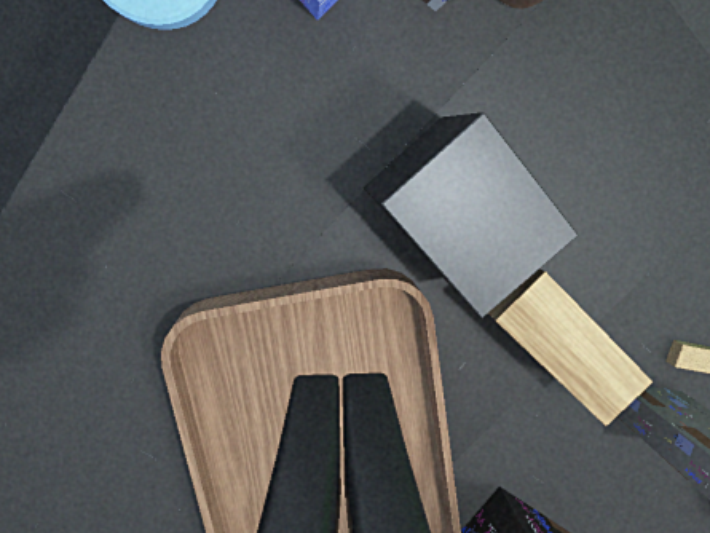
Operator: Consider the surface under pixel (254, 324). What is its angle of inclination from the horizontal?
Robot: 0 degrees.
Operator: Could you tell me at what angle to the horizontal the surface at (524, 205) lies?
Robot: 0 degrees.
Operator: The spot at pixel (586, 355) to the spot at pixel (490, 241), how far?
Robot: 0.119 m.
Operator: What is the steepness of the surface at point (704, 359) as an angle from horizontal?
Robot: 1 degree.
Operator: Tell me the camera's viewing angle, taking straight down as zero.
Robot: 15 degrees.
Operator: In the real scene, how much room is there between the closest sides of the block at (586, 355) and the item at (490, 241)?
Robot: 0.012 m.
